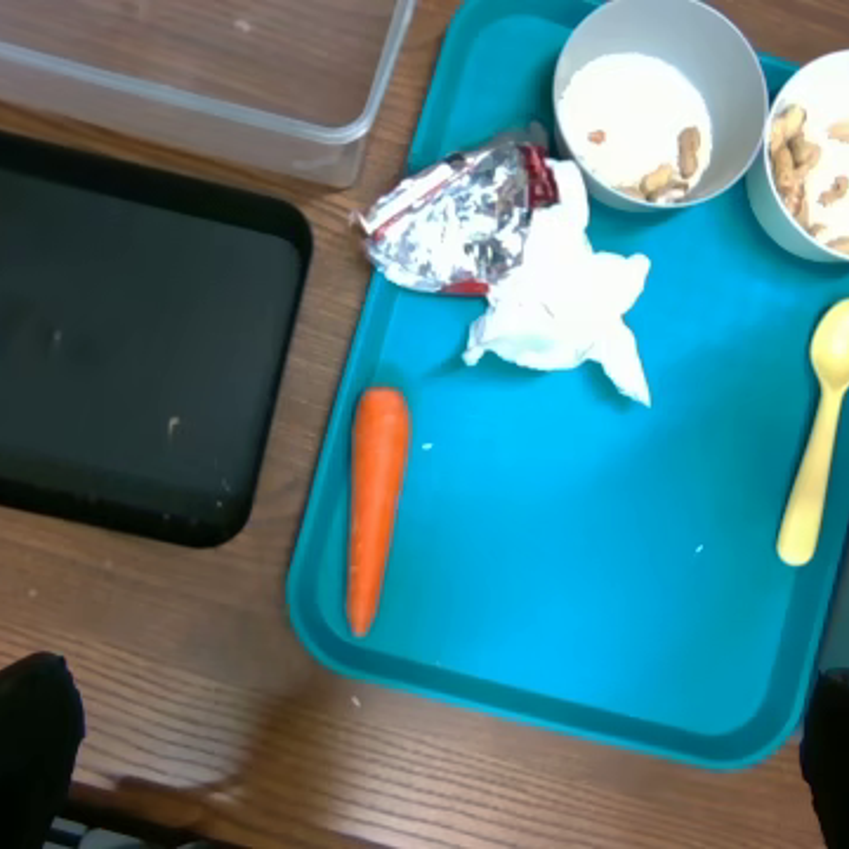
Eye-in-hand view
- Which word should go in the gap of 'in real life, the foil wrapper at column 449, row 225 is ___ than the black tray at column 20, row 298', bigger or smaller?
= smaller
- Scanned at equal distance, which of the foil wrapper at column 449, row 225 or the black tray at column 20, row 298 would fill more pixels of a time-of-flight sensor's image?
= the black tray
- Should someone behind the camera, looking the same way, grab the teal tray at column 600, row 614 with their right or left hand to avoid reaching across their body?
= right
